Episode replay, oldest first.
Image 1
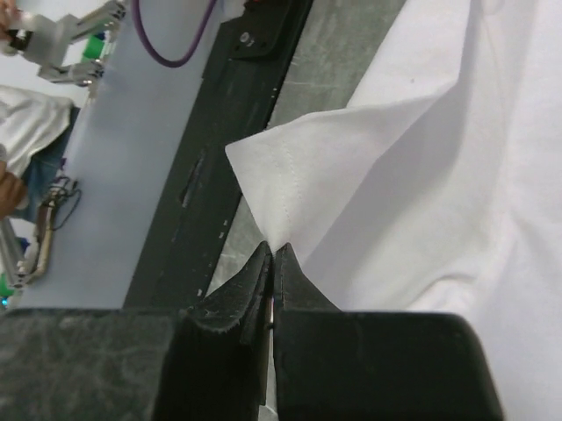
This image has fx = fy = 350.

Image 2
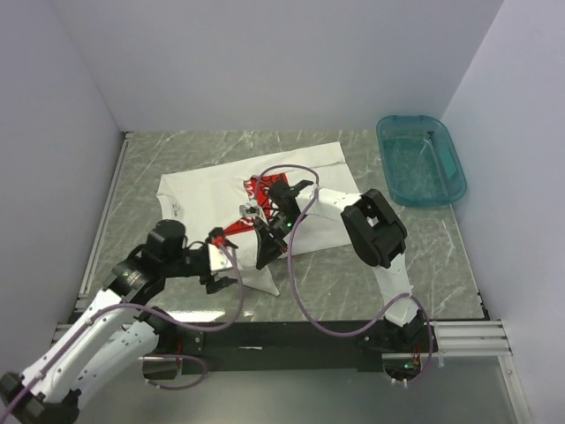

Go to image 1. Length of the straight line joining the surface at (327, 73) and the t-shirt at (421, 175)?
approximately 11.9 centimeters
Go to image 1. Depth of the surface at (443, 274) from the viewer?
approximately 17.1 centimeters
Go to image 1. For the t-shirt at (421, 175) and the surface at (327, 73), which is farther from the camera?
the surface at (327, 73)
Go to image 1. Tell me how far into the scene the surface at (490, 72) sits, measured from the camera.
approximately 17.9 centimeters
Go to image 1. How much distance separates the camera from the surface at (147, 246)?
approximately 36.4 centimeters
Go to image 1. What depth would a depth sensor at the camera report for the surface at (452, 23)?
approximately 19.3 centimeters
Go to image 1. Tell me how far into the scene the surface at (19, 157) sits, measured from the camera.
approximately 91.7 centimeters
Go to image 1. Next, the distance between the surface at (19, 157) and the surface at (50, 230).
approximately 48.0 centimeters
